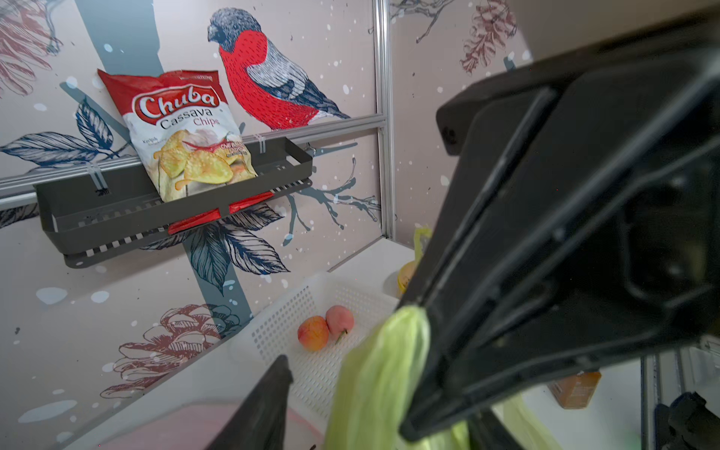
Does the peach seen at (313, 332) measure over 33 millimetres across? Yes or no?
Yes.
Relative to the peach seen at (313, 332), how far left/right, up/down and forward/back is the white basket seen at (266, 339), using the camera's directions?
Left by 98 millimetres, then down by 13 millimetres, then back by 6 millimetres.
